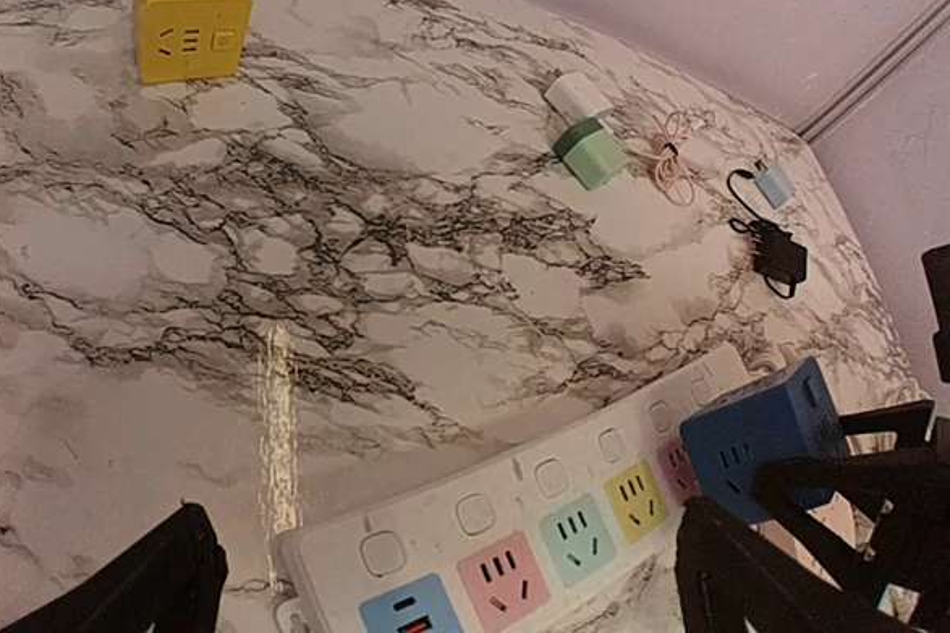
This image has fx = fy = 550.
From the camera's view, which side of the white power strip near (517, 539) should you push, right or left, to slide it toward the blue cube plug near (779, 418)? -> Left.
Which is horizontally closer to the right edge of the image, the blue cube plug or the white power strip? -> The blue cube plug.
If paint floods the photo upward from the bottom, does the white power strip stay clear of it longer than the blue cube plug? -> No.
If the photo were rotated 90 degrees clockwise, which would be further right: the white power strip or the blue cube plug? -> The blue cube plug.
